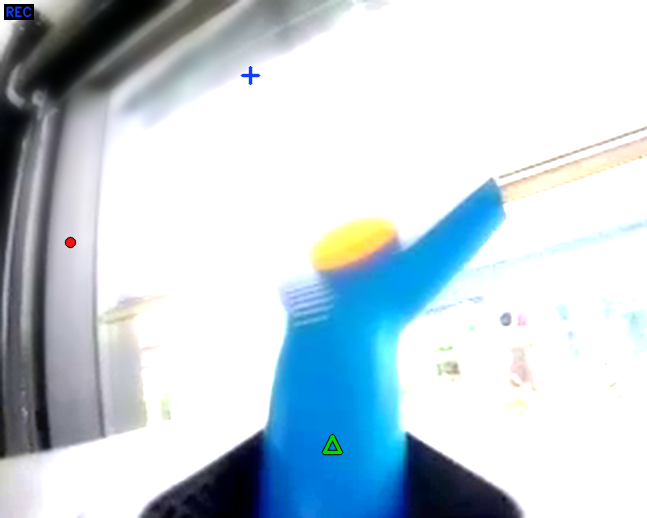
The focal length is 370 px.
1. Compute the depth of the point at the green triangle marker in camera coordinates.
Roughly 6.3 centimetres.
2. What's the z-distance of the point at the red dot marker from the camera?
Roughly 32.7 centimetres.
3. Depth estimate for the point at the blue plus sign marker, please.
Roughly 32.2 centimetres.
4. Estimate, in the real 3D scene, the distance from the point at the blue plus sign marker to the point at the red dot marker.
Roughly 23.4 centimetres.
